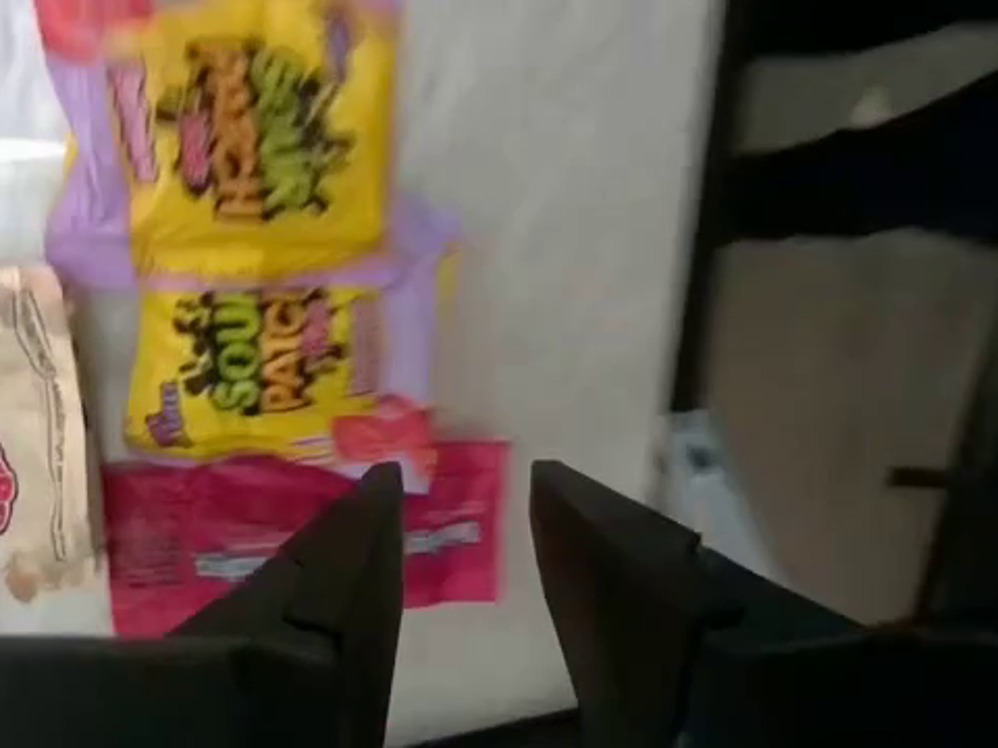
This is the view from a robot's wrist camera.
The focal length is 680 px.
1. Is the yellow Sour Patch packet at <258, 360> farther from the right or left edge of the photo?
right
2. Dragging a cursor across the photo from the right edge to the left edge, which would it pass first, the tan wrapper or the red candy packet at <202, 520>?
the red candy packet
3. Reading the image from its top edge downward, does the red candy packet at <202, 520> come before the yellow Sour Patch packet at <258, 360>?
no
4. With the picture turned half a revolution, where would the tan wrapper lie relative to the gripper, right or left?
right
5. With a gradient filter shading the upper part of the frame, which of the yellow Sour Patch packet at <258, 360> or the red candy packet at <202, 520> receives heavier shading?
the yellow Sour Patch packet
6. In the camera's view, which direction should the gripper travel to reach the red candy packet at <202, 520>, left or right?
left
